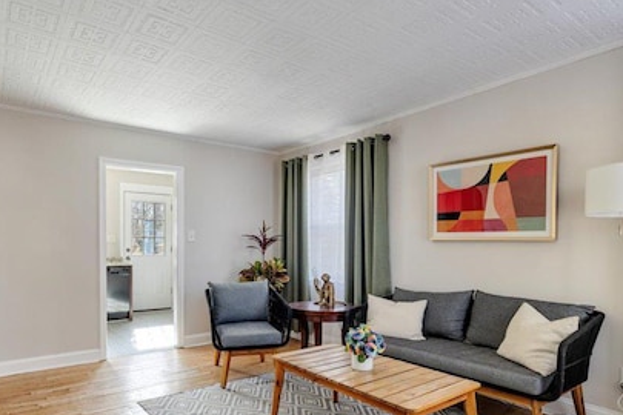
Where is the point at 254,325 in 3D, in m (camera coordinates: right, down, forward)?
(-0.56, 1.15, 3.76)

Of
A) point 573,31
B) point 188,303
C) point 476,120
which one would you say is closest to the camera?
point 573,31

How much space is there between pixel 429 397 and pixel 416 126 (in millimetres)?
2733

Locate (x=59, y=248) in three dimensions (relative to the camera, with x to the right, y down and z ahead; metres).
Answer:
(-2.59, 0.43, 3.91)

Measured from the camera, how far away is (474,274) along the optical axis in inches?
139

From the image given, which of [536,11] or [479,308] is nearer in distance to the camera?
[536,11]

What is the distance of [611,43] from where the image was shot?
9.72 ft

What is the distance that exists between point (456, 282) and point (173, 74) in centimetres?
293

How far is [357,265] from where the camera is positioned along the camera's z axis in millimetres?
4348

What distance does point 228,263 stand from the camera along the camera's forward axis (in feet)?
16.9

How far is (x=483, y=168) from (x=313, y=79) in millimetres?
1587

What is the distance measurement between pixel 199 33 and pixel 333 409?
8.94ft

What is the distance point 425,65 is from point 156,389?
337cm

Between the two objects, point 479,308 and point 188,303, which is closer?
point 479,308

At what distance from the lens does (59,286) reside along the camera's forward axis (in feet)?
12.7

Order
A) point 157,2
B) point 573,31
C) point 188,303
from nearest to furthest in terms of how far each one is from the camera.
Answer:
1. point 157,2
2. point 573,31
3. point 188,303

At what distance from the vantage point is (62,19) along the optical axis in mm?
2354

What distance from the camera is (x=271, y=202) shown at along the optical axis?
5675mm

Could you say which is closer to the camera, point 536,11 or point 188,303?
point 536,11

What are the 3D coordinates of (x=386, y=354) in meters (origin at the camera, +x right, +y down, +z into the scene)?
(0.58, 1.17, 3.14)

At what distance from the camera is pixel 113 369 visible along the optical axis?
12.2 ft

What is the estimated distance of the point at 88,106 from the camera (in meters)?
3.78

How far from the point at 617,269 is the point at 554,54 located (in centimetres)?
153
